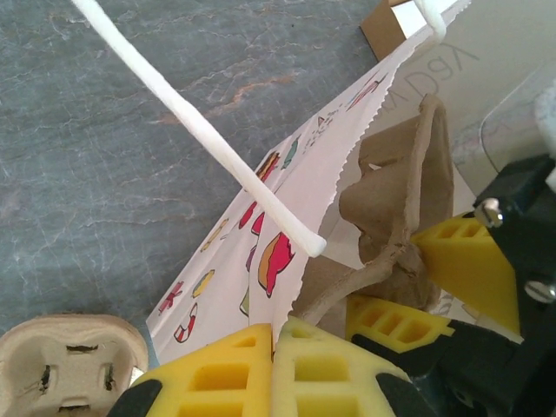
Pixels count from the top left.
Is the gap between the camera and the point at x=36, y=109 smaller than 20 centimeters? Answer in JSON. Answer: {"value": false}
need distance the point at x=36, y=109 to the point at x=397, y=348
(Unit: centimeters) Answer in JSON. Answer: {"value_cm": 35.6}
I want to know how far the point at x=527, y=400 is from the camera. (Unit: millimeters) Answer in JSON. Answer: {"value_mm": 84}
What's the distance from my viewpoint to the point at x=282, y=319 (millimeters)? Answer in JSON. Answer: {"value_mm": 83}
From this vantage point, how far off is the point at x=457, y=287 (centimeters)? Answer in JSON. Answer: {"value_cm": 15.4}
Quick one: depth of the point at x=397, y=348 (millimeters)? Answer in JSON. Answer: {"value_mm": 113}
